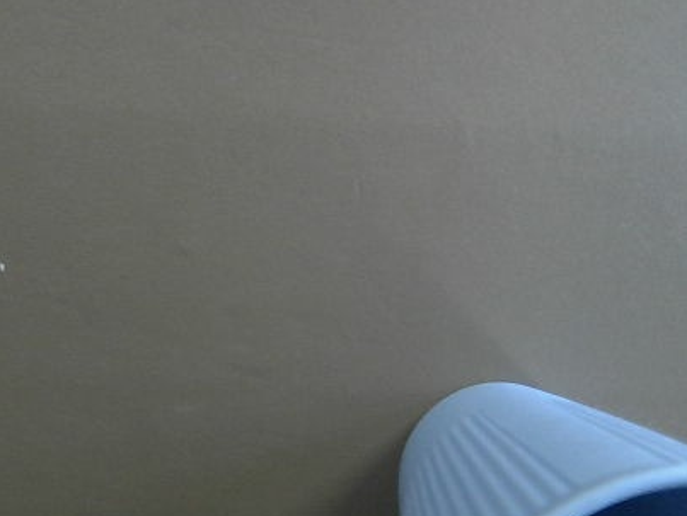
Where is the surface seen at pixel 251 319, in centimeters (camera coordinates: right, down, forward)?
(-2.6, 1.7, 22.2)

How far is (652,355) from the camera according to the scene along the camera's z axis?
0.766 feet

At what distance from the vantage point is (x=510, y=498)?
159 millimetres

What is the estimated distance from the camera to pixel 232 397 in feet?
0.73

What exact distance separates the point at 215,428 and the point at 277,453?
0.74 inches

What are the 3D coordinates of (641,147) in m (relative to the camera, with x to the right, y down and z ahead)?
(0.086, -0.032, 0.229)

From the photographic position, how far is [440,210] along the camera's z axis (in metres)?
0.23

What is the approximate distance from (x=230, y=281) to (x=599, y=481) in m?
0.11

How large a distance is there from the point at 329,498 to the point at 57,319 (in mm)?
91

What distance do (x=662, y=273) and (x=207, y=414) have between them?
0.448ft

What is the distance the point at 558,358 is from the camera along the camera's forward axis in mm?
231

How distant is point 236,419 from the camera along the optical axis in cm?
22.3

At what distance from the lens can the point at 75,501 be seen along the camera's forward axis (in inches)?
8.70

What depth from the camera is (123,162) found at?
0.707 feet

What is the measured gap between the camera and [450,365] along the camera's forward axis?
22.8 centimetres

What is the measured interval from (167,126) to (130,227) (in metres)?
0.03

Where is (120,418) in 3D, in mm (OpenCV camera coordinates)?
(-62, 44, 220)

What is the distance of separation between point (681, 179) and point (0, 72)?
19.3 cm
